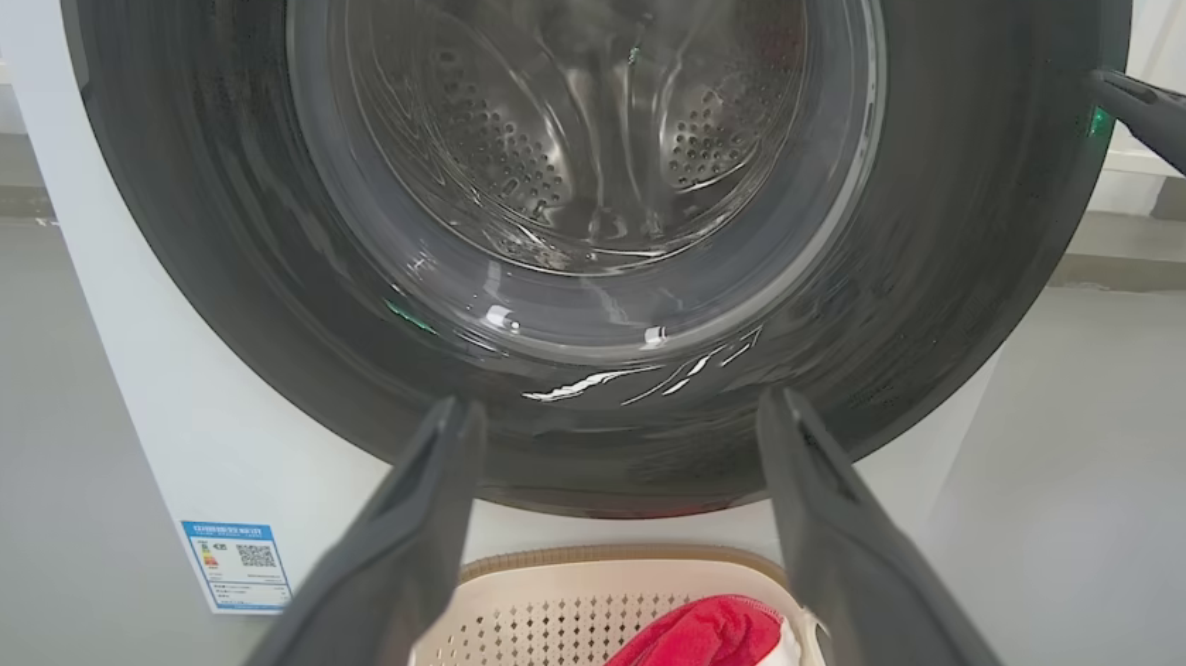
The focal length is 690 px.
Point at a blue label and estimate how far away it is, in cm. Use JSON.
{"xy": [236, 567], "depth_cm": 54.4}
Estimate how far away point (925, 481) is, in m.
0.527
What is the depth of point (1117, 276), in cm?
136.8
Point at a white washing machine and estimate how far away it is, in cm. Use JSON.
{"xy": [164, 365], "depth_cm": 44.1}
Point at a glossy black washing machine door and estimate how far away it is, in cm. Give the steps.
Pixel: (984, 150)
Opposite edges: (105, 157), (1101, 157)
Apparent size = 1101 - 105 = 996 px
Real size ≈ 47.7 cm
Distance = focal length * real size / apparent size = 690 * 47.7 / 996 = 33.0 cm
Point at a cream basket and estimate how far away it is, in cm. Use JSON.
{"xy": [532, 648], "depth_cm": 53.8}
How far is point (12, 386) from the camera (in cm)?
83.4
